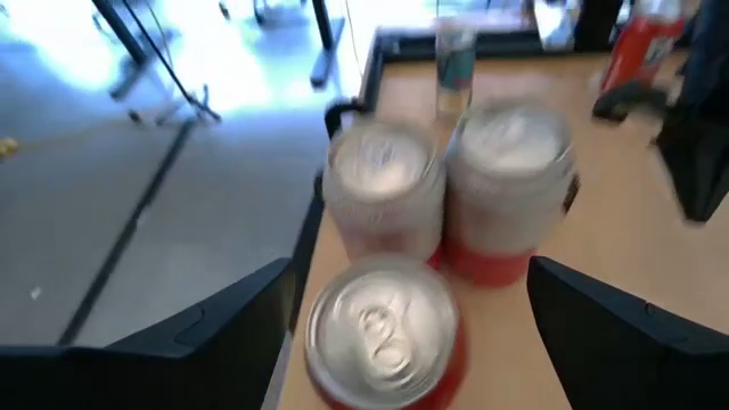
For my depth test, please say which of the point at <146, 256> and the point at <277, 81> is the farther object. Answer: the point at <277, 81>
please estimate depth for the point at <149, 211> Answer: 1.77 m
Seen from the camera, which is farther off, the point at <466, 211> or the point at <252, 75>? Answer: the point at <252, 75>
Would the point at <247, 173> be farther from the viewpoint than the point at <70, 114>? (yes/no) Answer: no
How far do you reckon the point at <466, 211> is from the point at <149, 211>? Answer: 1.93 m
